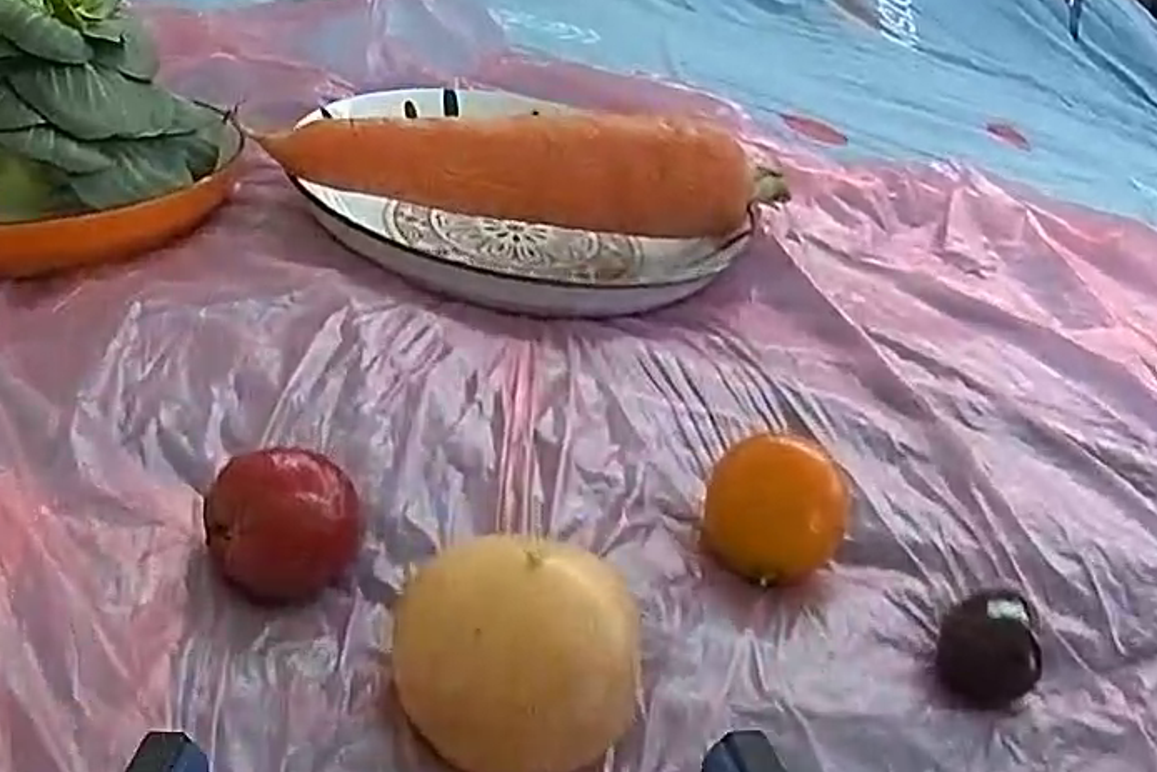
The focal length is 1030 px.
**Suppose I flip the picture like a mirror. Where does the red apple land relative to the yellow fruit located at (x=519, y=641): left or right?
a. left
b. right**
b

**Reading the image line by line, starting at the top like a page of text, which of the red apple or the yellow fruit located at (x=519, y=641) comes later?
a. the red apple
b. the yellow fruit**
b

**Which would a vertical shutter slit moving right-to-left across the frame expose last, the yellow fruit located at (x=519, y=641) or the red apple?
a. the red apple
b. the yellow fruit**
a

